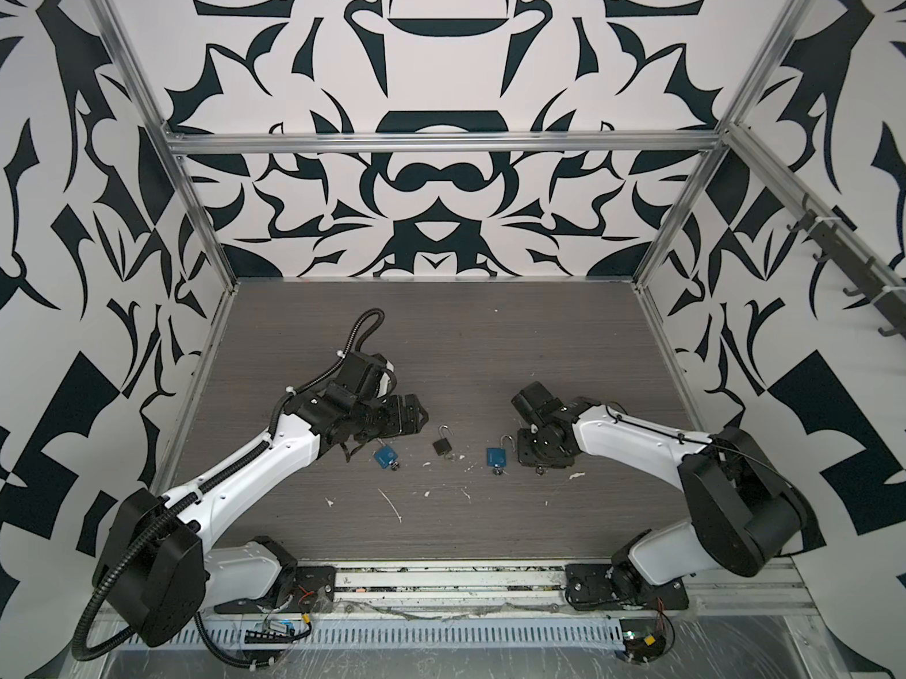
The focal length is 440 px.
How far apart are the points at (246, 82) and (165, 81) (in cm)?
16.3
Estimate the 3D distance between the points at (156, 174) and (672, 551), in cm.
118.2
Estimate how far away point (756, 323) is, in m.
0.875
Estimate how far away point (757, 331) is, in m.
0.870
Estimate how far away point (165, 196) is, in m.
1.006
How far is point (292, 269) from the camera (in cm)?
125.8
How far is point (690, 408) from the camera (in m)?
1.047
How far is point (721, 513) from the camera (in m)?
0.443
